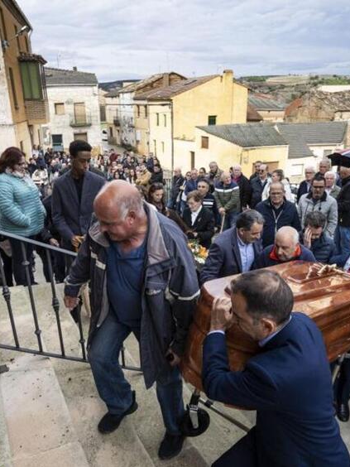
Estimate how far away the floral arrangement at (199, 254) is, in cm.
622.7
